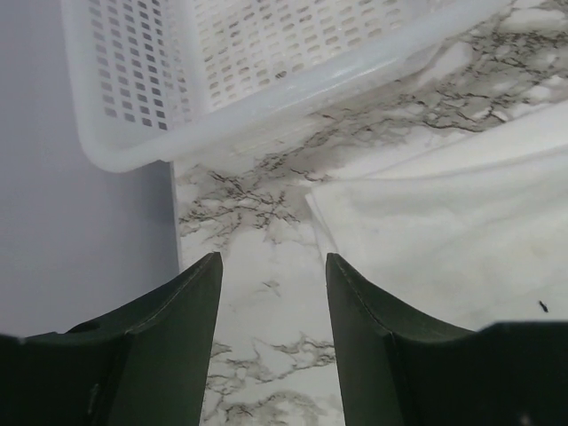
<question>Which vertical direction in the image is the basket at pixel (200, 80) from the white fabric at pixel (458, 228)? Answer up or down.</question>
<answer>up</answer>
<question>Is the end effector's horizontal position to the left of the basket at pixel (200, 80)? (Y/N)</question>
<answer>N</answer>
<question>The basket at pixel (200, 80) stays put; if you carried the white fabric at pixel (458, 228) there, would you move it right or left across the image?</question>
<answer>left</answer>
